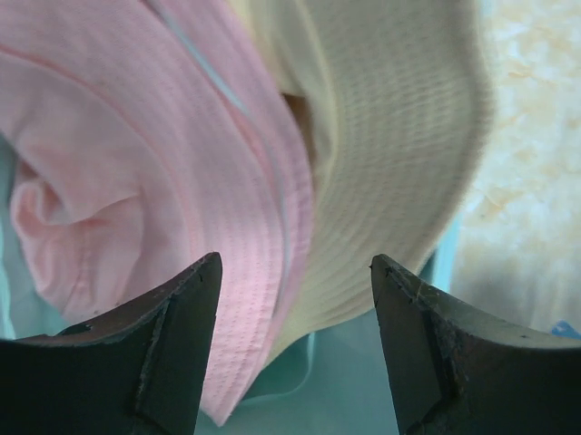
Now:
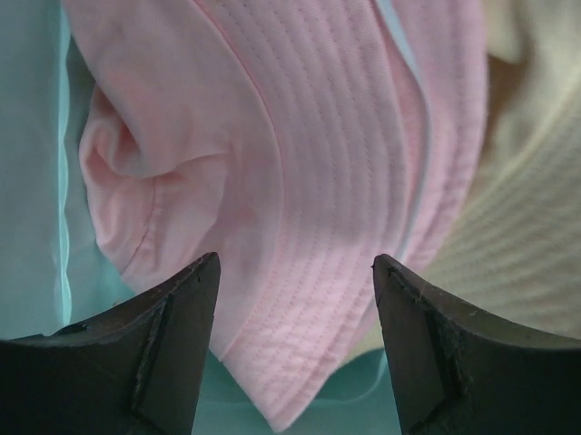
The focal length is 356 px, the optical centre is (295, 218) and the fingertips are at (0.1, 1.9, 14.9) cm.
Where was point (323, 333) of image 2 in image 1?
[245, 328]
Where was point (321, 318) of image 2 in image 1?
[241, 316]
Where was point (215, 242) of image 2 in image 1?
[142, 270]
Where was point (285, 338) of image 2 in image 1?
[214, 339]
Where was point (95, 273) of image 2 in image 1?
[37, 317]
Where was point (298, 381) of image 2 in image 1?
[230, 374]
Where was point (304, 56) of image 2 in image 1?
[172, 113]
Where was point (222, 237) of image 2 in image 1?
[147, 265]
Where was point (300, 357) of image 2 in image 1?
[230, 353]
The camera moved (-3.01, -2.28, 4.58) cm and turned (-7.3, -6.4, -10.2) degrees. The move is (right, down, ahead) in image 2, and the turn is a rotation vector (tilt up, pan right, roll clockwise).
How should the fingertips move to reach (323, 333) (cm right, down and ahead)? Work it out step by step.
Match in image 1: (245, 328)
Lens distortion: small
Corrected for the turn = (245, 328) rotated by (7.3, 6.4, 10.2) degrees = (272, 273)
Disparity in y = 273 - 333 = -60 px
Pixels from centre = 273 - 218 = 55 px
Depth = (focal length * move down - pixels from centre * move ahead) / disparity = (356 * (-2.28) - 55 * 4.58) / (-60) = (-811.68 - 251.9) / (-60) = -1063.58 / (-60) = 17.7 cm
Right of the camera = (x - centre x) * depth / focal length = (323 - 295) * 17.7 / 356 = 1.4 cm
Down from the camera = (y - centre y) * depth / focal length = (333 - 218) * 17.7 / 356 = 5.7 cm
Offset = (right, down, depth) - fingertips = (1.4, 5.7, 17.7) - (0.1, 1.9, 14.9) = (1.3, 3.8, 2.8) cm
Would closing now pinch that exact spot? no
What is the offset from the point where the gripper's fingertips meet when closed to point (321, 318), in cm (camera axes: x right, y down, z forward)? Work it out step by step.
Match in image 1: (241, 316)
Lens distortion: small
Corrected for the turn = (241, 316) rotated by (7.3, 6.4, 10.2) degrees = (270, 261)
Disparity in y = 261 - 318 = -57 px
Pixels from centre = 261 - 218 = 43 px
Depth = (focal length * move down - pixels from centre * move ahead) / disparity = (356 * (-2.28) - 43 * 4.58) / (-57) = (-811.68 - 196.94) / (-57) = -1008.62 / (-57) = 17.7 cm
Right of the camera = (x - centre x) * depth / focal length = (321 - 295) * 17.7 / 356 = 1.3 cm
Down from the camera = (y - centre y) * depth / focal length = (318 - 218) * 17.7 / 356 = 5.0 cm
Offset = (right, down, depth) - fingertips = (1.3, 5.0, 17.7) - (0.1, 1.9, 14.9) = (1.2, 3.1, 2.8) cm
Would closing now pinch that exact spot? no
